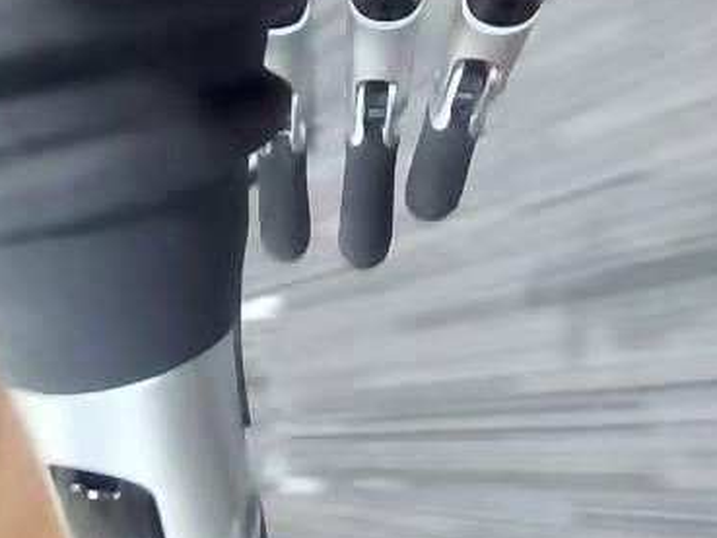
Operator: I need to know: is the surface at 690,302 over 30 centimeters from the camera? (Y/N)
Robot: Y
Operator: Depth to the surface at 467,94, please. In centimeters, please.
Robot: approximately 15.3 centimeters
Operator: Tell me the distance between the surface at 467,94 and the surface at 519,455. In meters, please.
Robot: approximately 0.566 meters
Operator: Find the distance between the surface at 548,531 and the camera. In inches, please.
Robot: approximately 24.7 inches
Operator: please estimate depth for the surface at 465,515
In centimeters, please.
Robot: approximately 66.9 centimeters
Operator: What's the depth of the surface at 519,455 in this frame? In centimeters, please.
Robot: approximately 65.0 centimeters
